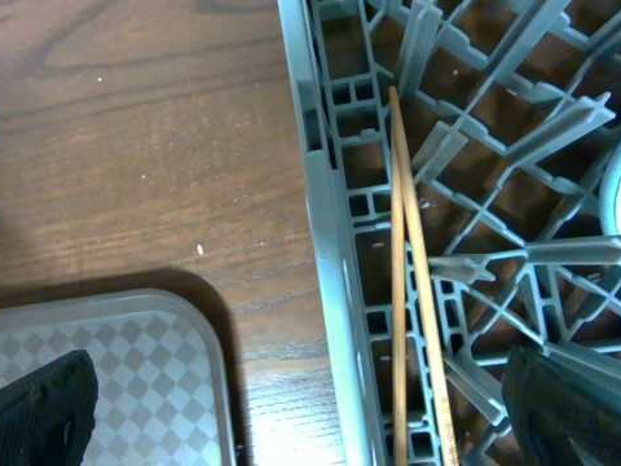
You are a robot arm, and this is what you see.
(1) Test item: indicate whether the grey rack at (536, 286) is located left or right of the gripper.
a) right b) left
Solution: a
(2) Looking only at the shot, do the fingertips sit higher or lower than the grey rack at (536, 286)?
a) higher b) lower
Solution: b
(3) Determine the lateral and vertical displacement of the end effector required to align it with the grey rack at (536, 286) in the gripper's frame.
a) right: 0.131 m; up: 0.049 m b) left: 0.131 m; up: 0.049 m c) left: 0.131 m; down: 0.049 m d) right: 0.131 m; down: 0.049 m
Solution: d
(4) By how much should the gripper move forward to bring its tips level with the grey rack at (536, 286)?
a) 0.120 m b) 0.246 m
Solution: a
